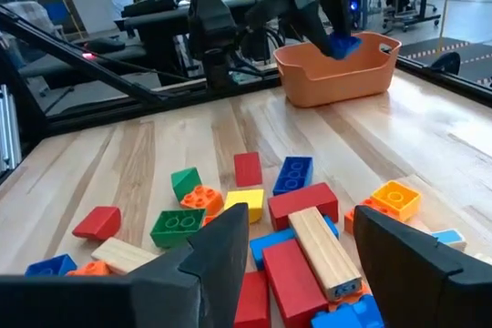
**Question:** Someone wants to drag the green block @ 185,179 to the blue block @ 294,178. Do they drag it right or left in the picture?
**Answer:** Right

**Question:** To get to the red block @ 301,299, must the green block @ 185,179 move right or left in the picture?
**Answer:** Right

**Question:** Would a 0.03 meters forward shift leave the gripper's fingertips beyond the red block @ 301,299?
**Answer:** No

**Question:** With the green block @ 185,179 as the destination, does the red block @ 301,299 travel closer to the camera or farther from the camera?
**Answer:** Farther

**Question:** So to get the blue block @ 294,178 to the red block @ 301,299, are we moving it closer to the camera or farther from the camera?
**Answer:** Closer

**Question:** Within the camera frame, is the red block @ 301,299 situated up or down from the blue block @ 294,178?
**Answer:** Down

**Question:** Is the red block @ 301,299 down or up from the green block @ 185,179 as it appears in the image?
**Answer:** Down

